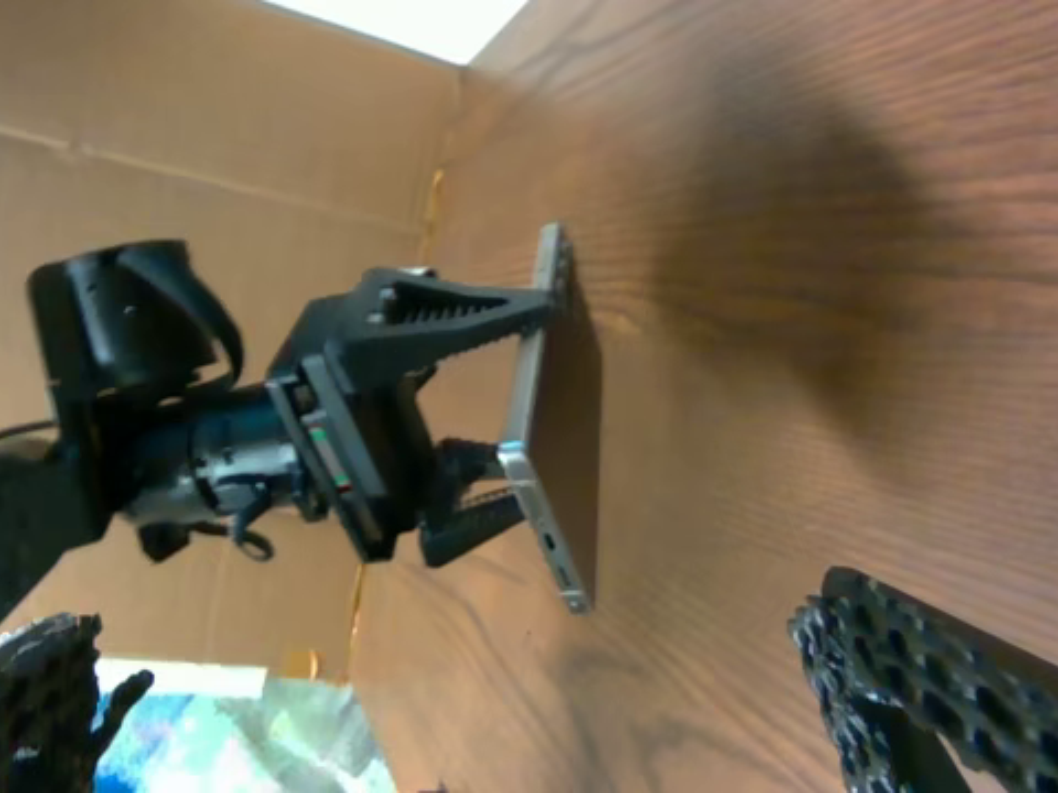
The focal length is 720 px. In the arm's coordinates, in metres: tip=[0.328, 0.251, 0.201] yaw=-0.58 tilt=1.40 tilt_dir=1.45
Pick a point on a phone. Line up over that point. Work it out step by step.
Phone: at (556, 419)
Where the gripper would land: right of the picture
Error right in the picture ~ -0.081 m
Error up in the picture ~ 0.113 m
Picture right, in the arm's axes = (cos(yaw), sin(yaw)) = (cos(-0.58), sin(-0.58)) = (0.836, -0.548)
Picture up, in the arm's axes = (-sin(yaw), cos(yaw)) = (0.548, 0.836)
Move = error right * picture right + error up * picture up = -0.081 * (0.836, -0.548) + 0.113 * (0.548, 0.836) = (-0.006, 0.139) m
New position = tip + move = (0.328, 0.251) + (-0.006, 0.139) = (0.322, 0.390) m
Length of the move = sqrt((-0.006)**2 + 0.139**2) = 0.139 m
Lined up before moving (within 0.02 m)? 0.139 >= 0.02, so no
